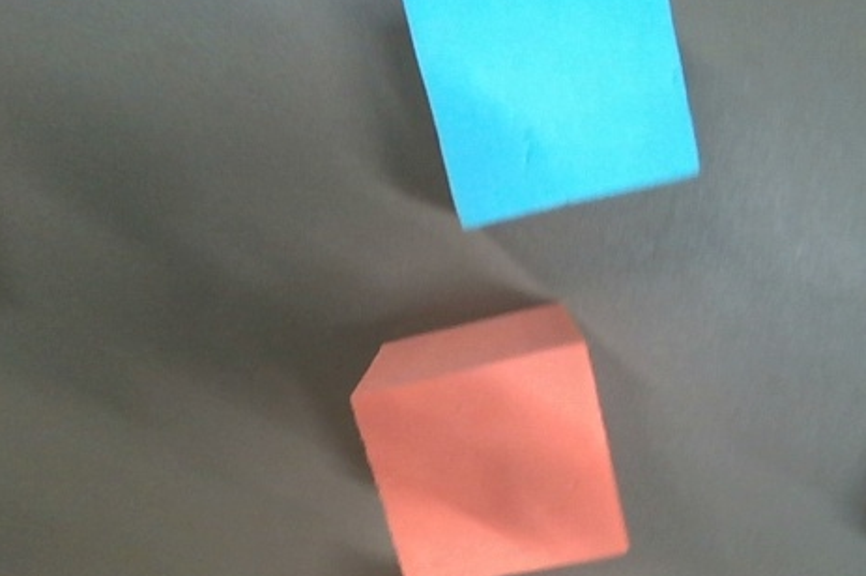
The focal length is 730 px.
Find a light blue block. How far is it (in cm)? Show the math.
Location: (543, 36)
Edges: (429, 96), (675, 38)
Apparent size = √((675 − 429)² + (96 − 38)²) = 253 px
Actual size ≈ 5.8 cm
Distance from the camera = focal length × actual size / apparent size = 730 × 5.8 / 253 = 16.7 cm
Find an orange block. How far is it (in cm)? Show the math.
Location: (481, 419)
Edges: (374, 474), (603, 425)
Apparent size = √((603 − 374)² + (474 − 425)²) = 234 px
Actual size ≈ 6.0 cm
Distance from the camera = focal length × actual size / apparent size = 730 × 6.0 / 234 = 18.7 cm
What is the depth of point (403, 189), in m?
0.23
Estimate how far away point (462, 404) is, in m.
0.18
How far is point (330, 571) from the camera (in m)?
0.26
